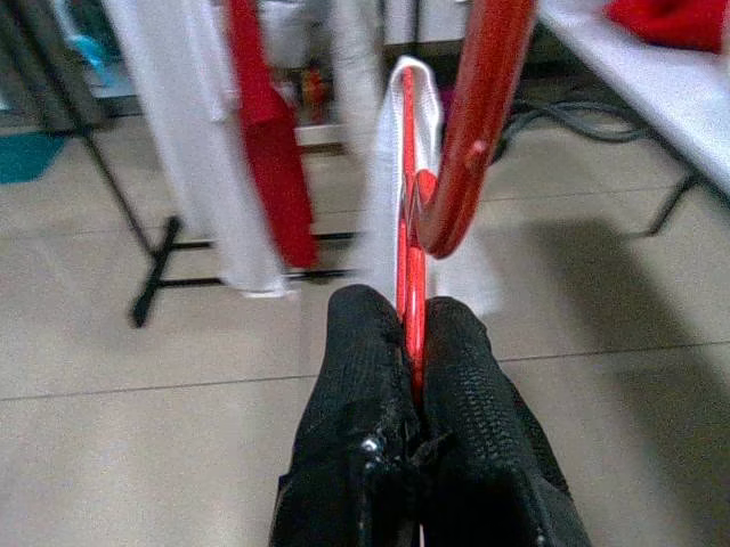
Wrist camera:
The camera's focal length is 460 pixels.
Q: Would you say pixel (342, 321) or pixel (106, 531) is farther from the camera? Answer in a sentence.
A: Measured from the camera, the farther of pixel (342, 321) and pixel (106, 531) is pixel (106, 531).
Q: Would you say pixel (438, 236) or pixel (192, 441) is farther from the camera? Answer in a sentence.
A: Measured from the camera, the farther of pixel (438, 236) and pixel (192, 441) is pixel (192, 441).
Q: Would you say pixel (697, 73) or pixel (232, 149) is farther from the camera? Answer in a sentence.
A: Measured from the camera, the farther of pixel (697, 73) and pixel (232, 149) is pixel (232, 149).
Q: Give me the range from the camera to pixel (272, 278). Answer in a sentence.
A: Looking through the camera, pixel (272, 278) is about 107.4 centimeters away.
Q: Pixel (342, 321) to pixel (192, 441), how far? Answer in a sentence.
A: The vector from pixel (342, 321) to pixel (192, 441) has a length of 90.7 centimeters.
